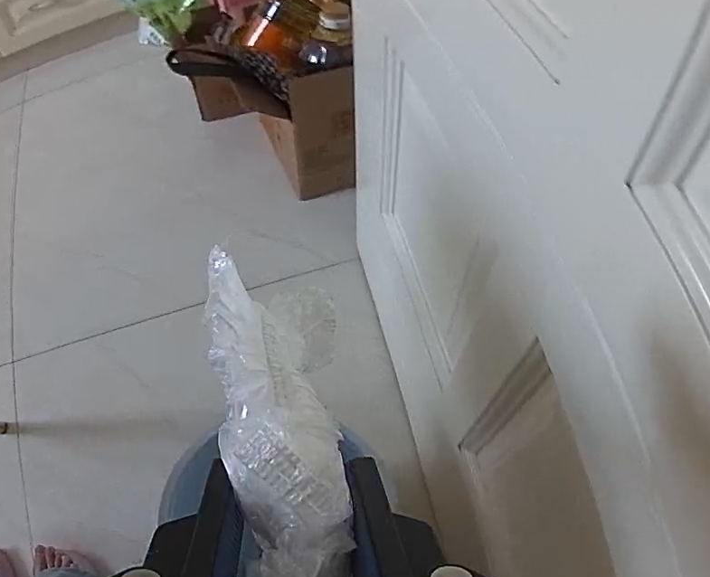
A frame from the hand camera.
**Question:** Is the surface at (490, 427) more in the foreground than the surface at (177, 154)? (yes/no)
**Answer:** Yes.

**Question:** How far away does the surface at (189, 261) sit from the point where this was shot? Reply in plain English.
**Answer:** Somewhere near 100.3cm.

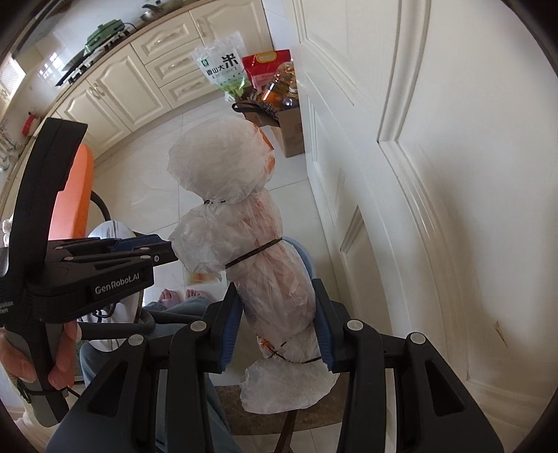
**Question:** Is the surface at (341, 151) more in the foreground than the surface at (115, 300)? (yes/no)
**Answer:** No.

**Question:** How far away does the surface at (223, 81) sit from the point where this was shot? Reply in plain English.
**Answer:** Somewhere near 113.3cm.

